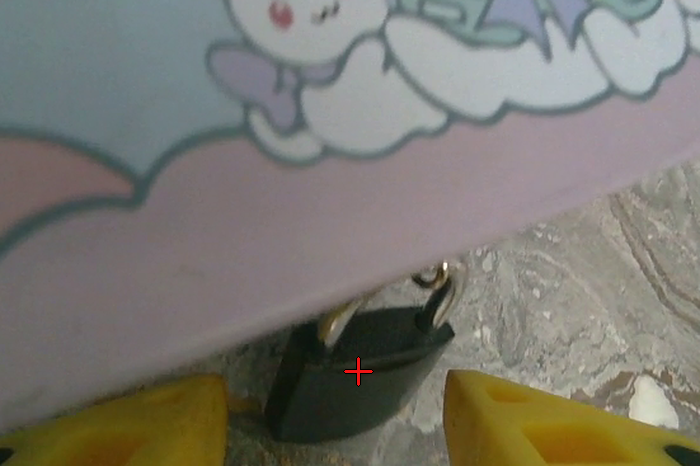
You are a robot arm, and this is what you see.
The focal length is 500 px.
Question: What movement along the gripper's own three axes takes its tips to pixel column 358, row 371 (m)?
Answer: right: 0.004 / up: 0.009 / back: 0.002

